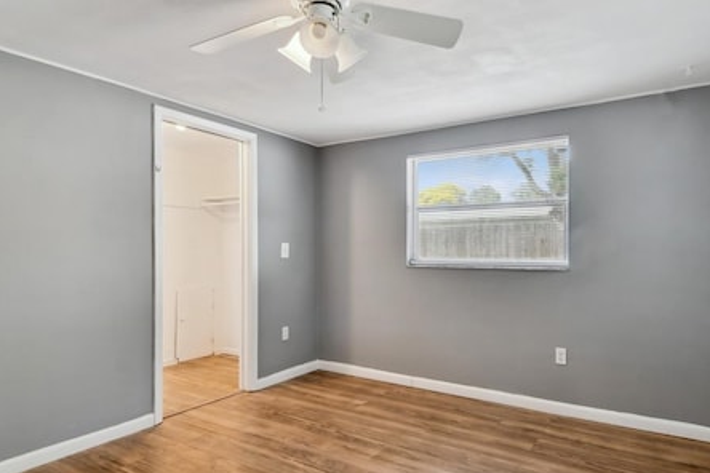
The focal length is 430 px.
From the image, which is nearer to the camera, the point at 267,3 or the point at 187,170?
the point at 267,3

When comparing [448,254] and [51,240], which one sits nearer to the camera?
[51,240]

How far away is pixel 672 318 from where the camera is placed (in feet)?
8.55

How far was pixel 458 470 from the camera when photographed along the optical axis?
2316mm

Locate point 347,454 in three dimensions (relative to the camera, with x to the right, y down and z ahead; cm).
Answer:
(-3, 131, 257)

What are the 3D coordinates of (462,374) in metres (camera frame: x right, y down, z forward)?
(0.92, 1.17, 3.53)

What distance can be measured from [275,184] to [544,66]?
2512 millimetres

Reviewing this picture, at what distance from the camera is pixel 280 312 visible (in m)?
4.09

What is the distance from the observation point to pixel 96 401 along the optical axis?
2.88 m

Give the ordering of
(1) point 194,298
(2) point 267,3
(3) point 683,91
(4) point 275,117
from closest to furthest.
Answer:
(2) point 267,3 < (3) point 683,91 < (4) point 275,117 < (1) point 194,298

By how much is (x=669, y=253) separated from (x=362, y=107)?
2.36m

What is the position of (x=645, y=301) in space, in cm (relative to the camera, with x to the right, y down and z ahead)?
(197, 44, 271)

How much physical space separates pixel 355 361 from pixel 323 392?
0.56 m

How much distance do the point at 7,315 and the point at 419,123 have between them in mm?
2990

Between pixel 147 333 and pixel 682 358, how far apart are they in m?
3.57

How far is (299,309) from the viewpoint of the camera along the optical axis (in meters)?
4.30

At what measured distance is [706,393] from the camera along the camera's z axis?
2.48 meters

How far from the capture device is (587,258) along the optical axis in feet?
9.67

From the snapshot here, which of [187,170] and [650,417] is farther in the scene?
[187,170]

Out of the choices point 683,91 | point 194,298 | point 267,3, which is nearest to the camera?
point 267,3

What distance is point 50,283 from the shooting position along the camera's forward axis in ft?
8.95

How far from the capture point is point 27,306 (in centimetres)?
264

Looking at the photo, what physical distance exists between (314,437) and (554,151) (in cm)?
266
